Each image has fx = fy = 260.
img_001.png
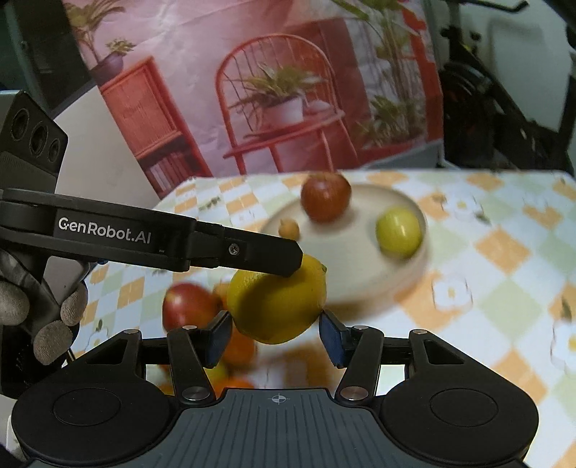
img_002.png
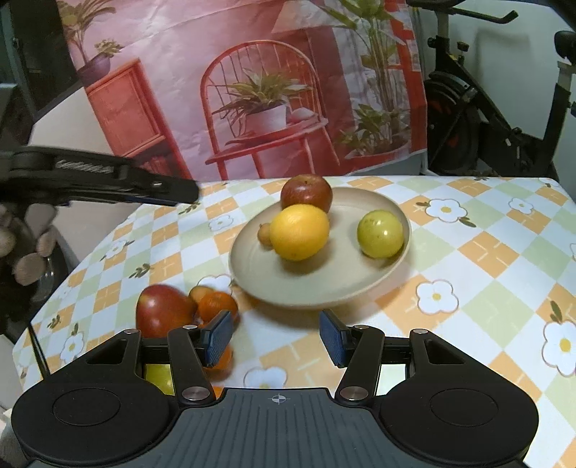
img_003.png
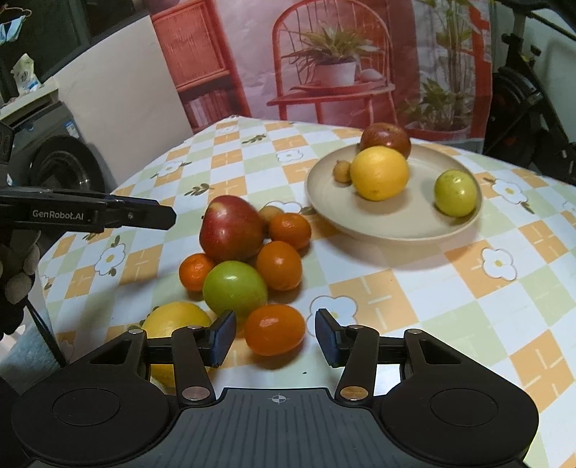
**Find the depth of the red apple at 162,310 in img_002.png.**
21.5 centimetres

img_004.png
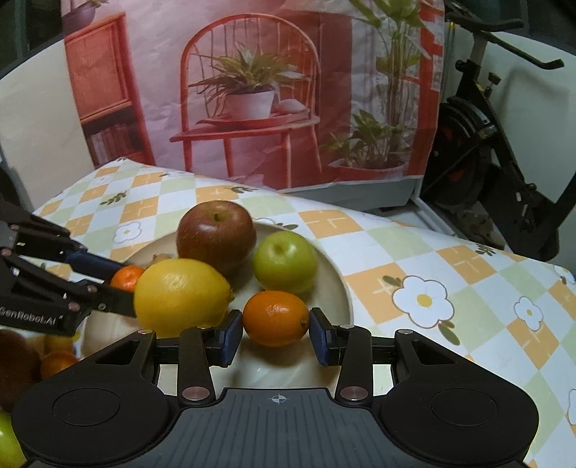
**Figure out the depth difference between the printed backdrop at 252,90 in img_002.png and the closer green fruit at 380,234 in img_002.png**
53.5 centimetres

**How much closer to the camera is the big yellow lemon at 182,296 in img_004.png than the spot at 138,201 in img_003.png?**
3.9 centimetres

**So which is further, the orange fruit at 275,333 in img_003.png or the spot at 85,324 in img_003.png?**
the spot at 85,324 in img_003.png

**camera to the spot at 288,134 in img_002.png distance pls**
88.8 centimetres

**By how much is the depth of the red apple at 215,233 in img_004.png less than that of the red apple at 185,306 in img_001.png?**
4.3 centimetres

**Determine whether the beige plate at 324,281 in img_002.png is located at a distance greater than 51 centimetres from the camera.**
no

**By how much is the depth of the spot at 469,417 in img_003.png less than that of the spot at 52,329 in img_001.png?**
6.6 centimetres

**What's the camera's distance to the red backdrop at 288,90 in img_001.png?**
78.8 centimetres

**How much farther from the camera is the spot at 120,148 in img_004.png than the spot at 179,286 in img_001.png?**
42.6 centimetres

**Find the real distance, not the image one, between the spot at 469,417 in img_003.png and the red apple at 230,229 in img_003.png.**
20.0 centimetres

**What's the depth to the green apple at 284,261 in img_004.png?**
18.2 centimetres

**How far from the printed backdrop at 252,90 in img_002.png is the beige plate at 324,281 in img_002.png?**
76.9 centimetres

